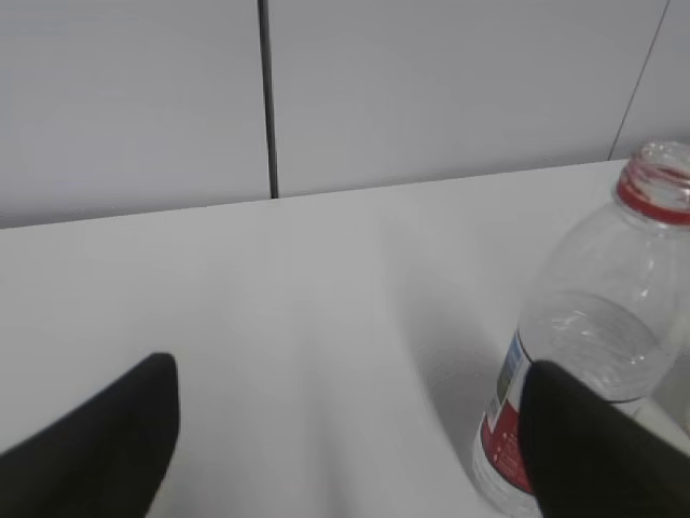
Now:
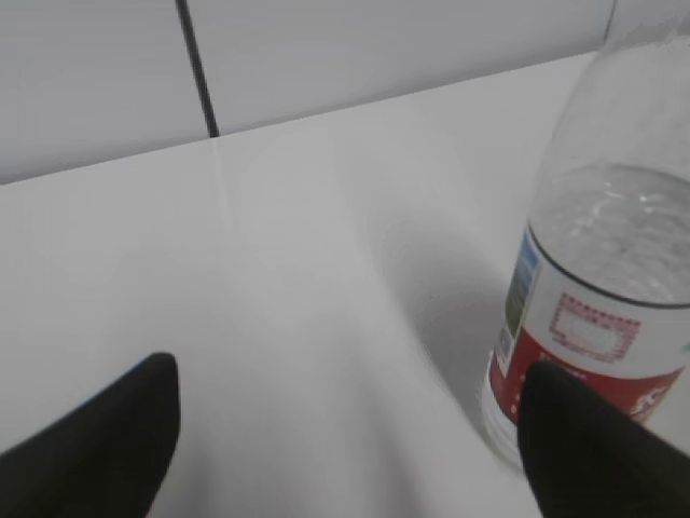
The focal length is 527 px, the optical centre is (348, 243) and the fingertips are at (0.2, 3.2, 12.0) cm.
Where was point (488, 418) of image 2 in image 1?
[477, 464]
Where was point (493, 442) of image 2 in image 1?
[478, 484]
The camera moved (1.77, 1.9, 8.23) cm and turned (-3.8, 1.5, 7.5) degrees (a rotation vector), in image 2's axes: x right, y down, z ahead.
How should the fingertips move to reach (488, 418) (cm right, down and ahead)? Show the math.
In image 1: (477, 464)
Lens distortion: small, but the point shifts too little to triangulate reliably
Estimated depth ≈ 24.4 cm
Right of the camera = (x − centre x) × depth ÷ focal length = (488 − 348) × 24.4 ÷ 527 = 6.5 cm
Down from the camera = (y − centre y) × depth ÷ focal length = (418 − 243) × 24.4 ÷ 527 = 8.1 cm
Offset = (right, down, depth) − fingertips = (6.5, 8.1, 24.4) − (0.2, 3.2, 12.0) = (6.3, 4.9, 12.4) cm
Between the fingers? no
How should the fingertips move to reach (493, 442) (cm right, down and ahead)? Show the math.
In image 1: (478, 484)
Lens distortion: small, but the point shifts too little to triangulate reliably
Estimated depth ≈ 24.2 cm
Right of the camera = (x − centre x) × depth ÷ focal length = (493 − 348) × 24.2 ÷ 527 = 6.7 cm
Down from the camera = (y − centre y) × depth ÷ focal length = (442 − 243) × 24.2 ÷ 527 = 9.1 cm
Offset = (right, down, depth) − fingertips = (6.7, 9.1, 24.2) − (0.2, 3.2, 12.0) = (6.5, 5.9, 12.2) cm
Between the fingers? no
